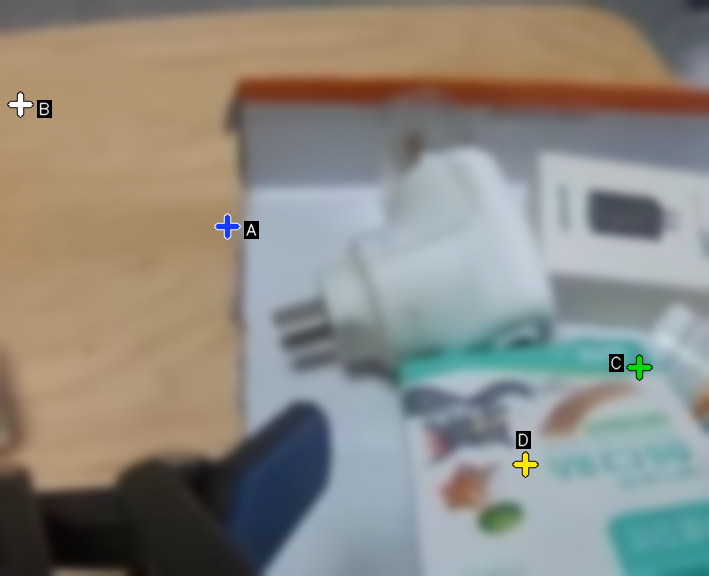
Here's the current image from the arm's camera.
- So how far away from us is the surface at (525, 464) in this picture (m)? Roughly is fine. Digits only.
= 0.17
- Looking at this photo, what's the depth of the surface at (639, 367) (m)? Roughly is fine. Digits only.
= 0.20
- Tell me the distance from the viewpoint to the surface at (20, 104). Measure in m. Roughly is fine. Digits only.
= 0.34
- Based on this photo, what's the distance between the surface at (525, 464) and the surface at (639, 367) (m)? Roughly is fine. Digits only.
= 0.05
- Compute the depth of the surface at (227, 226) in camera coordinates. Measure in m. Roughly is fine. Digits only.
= 0.30
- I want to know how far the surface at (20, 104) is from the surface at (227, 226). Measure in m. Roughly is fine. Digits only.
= 0.13
